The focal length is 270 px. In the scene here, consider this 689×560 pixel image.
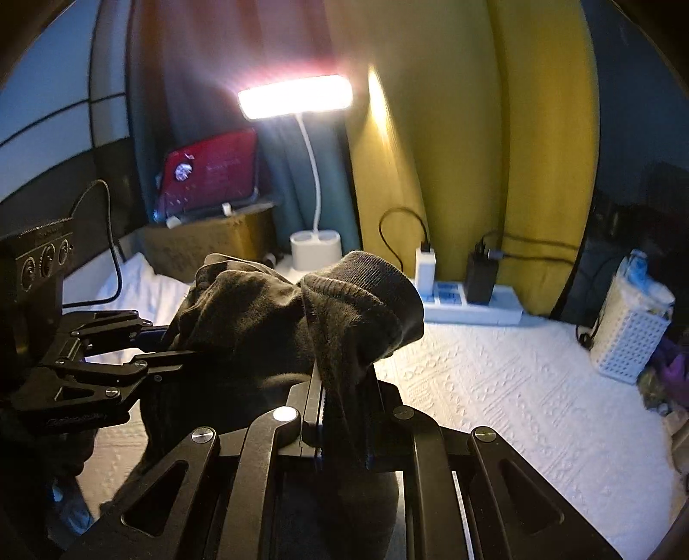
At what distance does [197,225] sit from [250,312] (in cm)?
37.6

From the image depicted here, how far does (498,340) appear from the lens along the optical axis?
322 mm

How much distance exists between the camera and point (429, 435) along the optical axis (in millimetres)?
66

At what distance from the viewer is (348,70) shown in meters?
0.25

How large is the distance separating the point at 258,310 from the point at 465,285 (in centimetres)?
32.9

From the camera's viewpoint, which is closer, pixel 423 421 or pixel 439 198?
pixel 423 421

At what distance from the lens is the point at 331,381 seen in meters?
0.09

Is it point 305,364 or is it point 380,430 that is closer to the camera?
point 380,430

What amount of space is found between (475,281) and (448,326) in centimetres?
7.5

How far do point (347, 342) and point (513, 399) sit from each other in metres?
0.27

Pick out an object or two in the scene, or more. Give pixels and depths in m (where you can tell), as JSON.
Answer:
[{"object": "white textured cover", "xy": [517, 388], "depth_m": 0.253}, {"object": "garment", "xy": [250, 302], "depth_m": 0.146}, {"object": "white basket", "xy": [629, 328]}]

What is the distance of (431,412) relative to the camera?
0.25 m

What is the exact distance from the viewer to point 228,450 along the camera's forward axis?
0.06 meters

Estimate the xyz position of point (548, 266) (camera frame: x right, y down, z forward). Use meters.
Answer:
(0.291, -0.040, 0.293)

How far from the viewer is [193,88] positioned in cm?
40.7

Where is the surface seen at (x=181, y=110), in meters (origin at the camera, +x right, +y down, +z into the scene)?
(-0.398, -0.451, 0.443)

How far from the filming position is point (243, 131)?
425 mm

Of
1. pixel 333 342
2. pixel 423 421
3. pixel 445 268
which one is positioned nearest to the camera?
pixel 423 421
